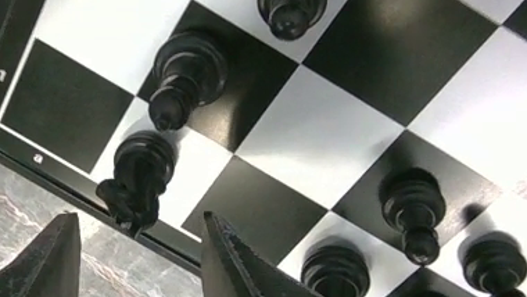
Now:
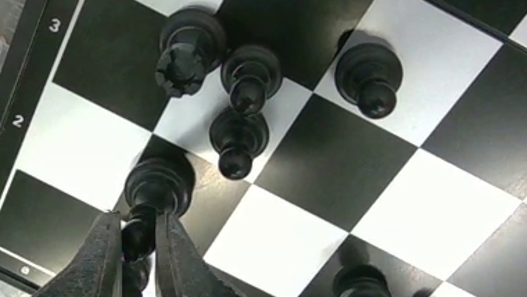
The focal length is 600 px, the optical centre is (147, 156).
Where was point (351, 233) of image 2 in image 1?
[407, 128]
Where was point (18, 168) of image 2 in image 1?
[37, 37]
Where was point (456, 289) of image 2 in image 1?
[520, 199]
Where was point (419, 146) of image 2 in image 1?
[501, 24]
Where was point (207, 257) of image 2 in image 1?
[241, 151]
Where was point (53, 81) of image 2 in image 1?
out of view
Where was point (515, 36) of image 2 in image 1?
out of view
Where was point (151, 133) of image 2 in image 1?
out of view
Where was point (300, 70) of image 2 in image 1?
out of view
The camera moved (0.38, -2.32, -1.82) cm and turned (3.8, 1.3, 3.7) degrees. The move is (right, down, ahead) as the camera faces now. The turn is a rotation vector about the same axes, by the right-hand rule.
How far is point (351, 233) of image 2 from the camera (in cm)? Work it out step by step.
Match in image 1: (407, 128)
Lens distortion: small
With the camera's turn undone = (407, 128) rotated by (-3.8, -1.3, -3.7) degrees = (390, 152)
Shift in y = 152 − 233 = -81 px
Pixels from centre = 152 − 156 = -4 px
Depth = (focal length × move down − pixels from centre × move ahead) / shift = (600 × (-2.32) − (-4) × (-1.82)) / (-81) = (-1392 − 7.28) / (-81) = -1399.28 / (-81) = 17.3 cm
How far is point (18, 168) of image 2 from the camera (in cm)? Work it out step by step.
Match in image 1: (37, 37)
Lens distortion: small
With the camera's turn undone = (37, 37) rotated by (-3.8, -1.3, -3.7) degrees = (18, 85)
Shift in y = 85 − 168 = -83 px
Pixels from centre = 85 − 156 = -71 px
Depth = (focal length × move down − pixels from centre × move ahead) / shift = (600 × (-2.32) − (-71) × (-1.82)) / (-83) = (-1392 − 129.22) / (-83) = -1521.22 / (-83) = 18.3 cm
